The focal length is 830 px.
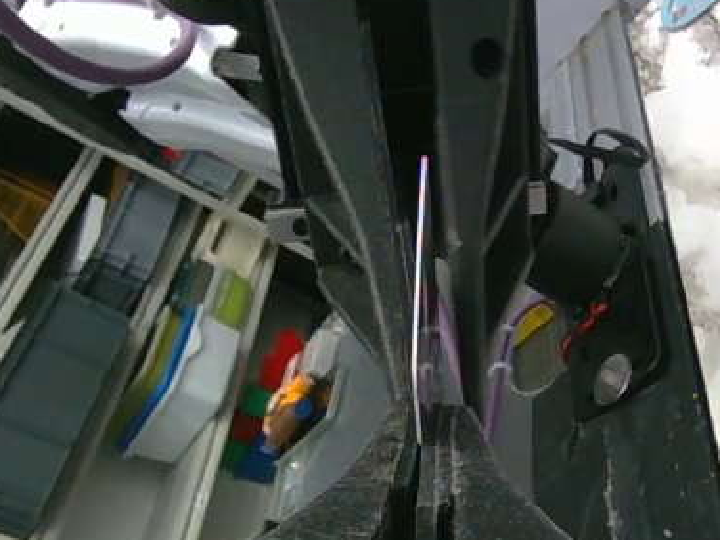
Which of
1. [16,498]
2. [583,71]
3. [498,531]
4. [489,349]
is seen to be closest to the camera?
[498,531]

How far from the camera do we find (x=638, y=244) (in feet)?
1.559

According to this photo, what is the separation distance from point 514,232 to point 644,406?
0.852 ft

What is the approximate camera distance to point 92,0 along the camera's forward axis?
18.02 inches

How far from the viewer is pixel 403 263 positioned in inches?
6.92

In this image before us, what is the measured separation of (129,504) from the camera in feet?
7.264

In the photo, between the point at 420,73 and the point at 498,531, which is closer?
the point at 498,531

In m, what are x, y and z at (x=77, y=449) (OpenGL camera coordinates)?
(-0.663, -0.429, -2.055)

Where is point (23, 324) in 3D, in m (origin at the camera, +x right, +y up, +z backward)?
(-0.825, -0.139, -2.181)

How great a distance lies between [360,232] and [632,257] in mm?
334

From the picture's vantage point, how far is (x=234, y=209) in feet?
8.927

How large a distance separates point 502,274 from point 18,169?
2712 mm

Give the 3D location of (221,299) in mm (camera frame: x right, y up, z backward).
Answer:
(-400, -91, -2535)

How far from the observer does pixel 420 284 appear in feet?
0.558

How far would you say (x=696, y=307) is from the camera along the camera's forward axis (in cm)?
41.1

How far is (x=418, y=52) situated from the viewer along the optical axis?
0.210 m

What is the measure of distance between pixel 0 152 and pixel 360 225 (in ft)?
8.996

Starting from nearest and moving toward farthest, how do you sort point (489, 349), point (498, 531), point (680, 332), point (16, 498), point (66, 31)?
1. point (498, 531)
2. point (489, 349)
3. point (680, 332)
4. point (66, 31)
5. point (16, 498)

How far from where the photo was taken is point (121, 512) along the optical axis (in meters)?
2.188

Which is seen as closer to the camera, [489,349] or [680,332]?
[489,349]

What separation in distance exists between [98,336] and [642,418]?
200.7cm

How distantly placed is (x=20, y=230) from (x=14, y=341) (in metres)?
0.501

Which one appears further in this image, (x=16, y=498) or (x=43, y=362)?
(x=43, y=362)
